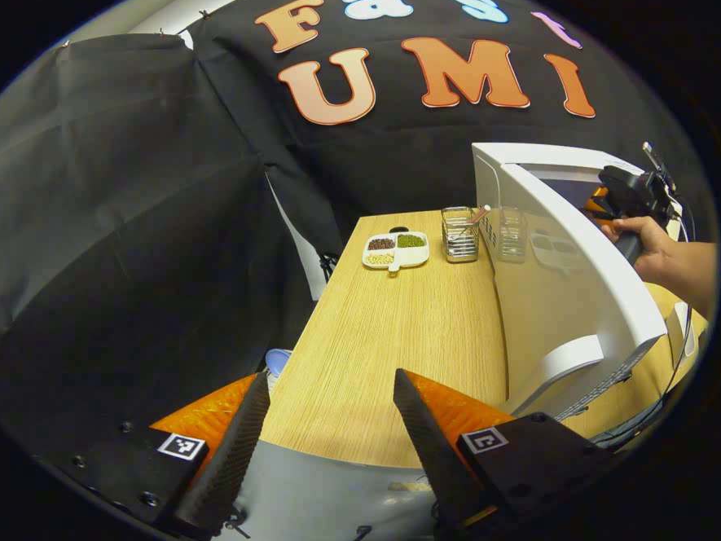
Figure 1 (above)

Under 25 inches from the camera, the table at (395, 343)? yes
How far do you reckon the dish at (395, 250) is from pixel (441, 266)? 5.2 inches
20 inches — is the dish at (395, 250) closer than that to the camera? no
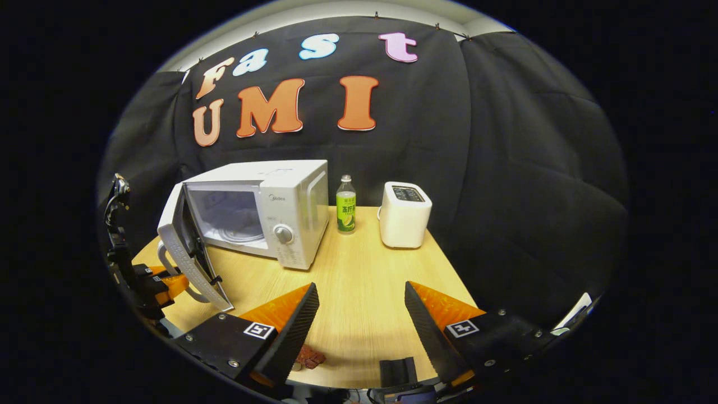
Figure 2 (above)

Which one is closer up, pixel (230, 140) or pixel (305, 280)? pixel (305, 280)
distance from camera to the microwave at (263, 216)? 13.1 inches
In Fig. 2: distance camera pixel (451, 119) 25.4 inches
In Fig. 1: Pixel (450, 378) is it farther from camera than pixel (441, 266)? no
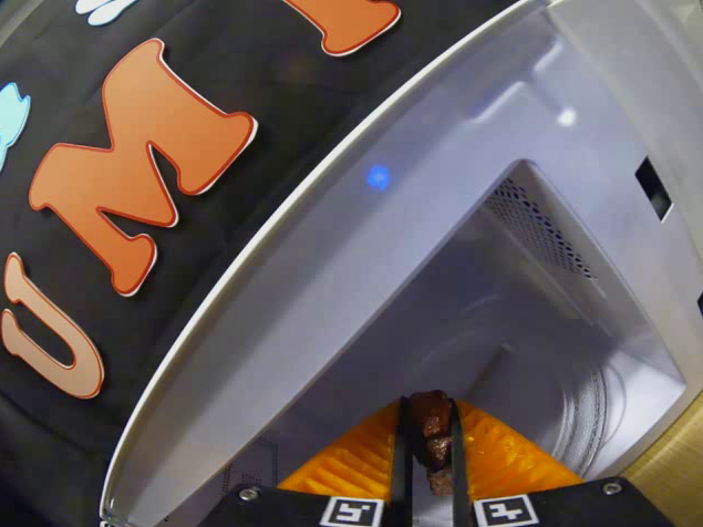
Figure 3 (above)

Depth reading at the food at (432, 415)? 4.6 inches
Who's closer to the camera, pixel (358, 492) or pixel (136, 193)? pixel (358, 492)
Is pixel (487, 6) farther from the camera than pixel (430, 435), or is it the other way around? pixel (487, 6)
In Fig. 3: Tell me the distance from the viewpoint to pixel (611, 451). 5.2 inches
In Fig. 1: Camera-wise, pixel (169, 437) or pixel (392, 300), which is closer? pixel (169, 437)
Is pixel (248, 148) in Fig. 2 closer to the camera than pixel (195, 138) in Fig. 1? no
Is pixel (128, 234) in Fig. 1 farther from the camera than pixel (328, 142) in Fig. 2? no
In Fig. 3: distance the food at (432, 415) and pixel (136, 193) 20.3 inches
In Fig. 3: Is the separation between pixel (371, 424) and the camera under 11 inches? yes
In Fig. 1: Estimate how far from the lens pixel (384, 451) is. 10.0 inches
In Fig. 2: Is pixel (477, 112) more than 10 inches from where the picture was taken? yes
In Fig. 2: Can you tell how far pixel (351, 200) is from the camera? 20.7 inches
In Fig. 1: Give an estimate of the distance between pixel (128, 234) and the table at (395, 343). 23.7 inches
